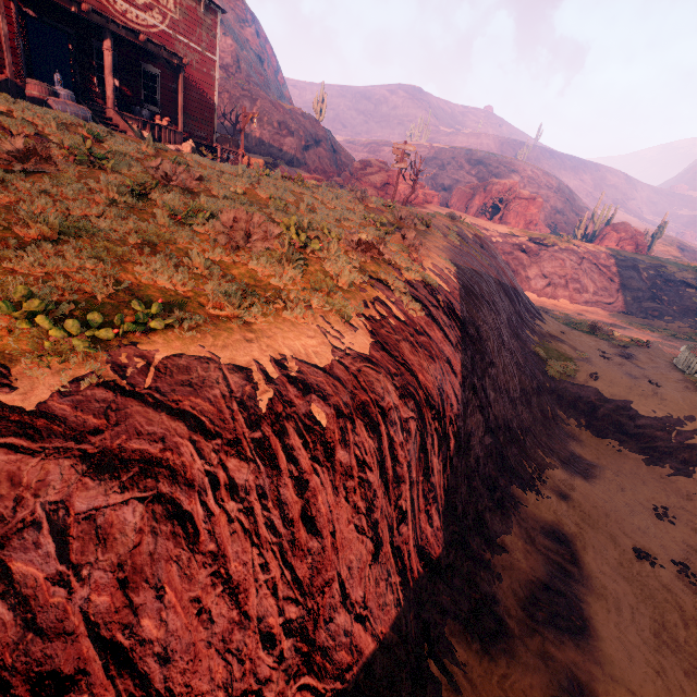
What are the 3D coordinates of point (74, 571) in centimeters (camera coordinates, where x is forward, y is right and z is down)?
(288, -226, 184)

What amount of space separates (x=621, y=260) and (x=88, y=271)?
43.9 meters

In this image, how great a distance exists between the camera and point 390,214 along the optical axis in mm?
15336

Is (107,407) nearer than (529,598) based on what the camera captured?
Yes

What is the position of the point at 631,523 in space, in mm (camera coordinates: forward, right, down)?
(9773, 7926, 4902)

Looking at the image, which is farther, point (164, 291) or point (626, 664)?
point (626, 664)

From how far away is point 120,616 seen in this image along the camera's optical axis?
2975mm

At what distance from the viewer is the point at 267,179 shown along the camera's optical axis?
12.5 m

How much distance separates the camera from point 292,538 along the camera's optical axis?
4.09 meters

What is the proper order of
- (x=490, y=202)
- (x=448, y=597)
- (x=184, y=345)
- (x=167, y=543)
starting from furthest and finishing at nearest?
(x=490, y=202)
(x=448, y=597)
(x=184, y=345)
(x=167, y=543)

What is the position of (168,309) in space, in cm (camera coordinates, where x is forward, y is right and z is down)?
(482, -249, -53)

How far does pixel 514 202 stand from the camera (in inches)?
1635

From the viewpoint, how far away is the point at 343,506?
4.67 m

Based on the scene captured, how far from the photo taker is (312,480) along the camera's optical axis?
14.3 ft

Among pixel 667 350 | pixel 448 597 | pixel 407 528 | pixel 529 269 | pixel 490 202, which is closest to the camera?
pixel 407 528

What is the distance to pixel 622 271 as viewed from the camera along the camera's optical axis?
34031mm

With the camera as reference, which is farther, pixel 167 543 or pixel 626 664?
pixel 626 664

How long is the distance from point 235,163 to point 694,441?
2637 cm

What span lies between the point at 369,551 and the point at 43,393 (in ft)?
14.3

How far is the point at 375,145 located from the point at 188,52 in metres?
59.9

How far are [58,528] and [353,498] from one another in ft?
10.4

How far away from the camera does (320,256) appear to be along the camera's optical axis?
25.6 feet

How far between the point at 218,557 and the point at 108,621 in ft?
3.10
